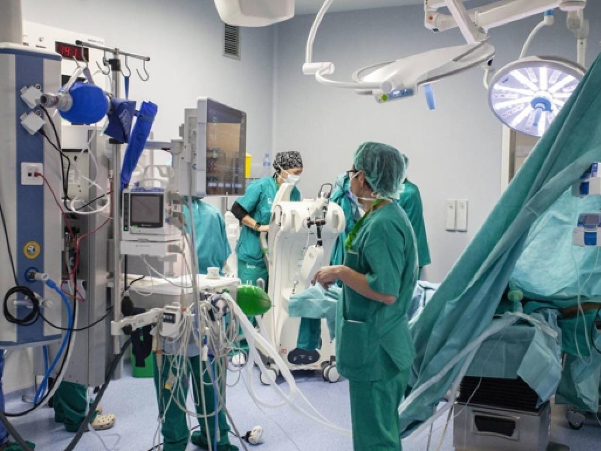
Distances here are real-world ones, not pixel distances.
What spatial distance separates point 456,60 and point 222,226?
1.70 meters

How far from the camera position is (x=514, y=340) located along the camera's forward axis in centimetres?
267

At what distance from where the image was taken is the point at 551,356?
259 cm

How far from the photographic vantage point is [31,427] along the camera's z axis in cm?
326

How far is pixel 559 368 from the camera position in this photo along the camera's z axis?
2.58 metres

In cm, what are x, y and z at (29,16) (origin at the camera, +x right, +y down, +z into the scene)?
(-156, -120, 364)

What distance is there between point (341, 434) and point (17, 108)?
2.22 metres

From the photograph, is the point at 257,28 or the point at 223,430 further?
the point at 257,28

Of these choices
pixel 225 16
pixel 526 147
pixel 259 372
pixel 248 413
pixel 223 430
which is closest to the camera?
pixel 225 16

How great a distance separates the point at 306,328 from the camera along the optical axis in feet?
12.7

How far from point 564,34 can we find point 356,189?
10.2 ft

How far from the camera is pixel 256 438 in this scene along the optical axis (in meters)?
3.07

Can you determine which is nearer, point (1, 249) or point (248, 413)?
point (1, 249)

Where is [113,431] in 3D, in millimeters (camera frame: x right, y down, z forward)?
(-941, 1037, 3186)

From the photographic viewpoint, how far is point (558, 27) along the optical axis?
15.7 ft

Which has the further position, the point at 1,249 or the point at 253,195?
the point at 253,195

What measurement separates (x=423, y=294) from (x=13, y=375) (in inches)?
95.6

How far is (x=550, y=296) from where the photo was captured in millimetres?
2855

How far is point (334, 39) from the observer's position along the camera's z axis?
5.66 metres

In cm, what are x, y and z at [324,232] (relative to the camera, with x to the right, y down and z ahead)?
(15, 4, 387)

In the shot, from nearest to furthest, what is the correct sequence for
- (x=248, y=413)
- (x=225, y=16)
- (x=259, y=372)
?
(x=225, y=16) < (x=248, y=413) < (x=259, y=372)

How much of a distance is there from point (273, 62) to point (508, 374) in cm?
405

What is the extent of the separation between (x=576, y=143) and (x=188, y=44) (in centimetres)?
324
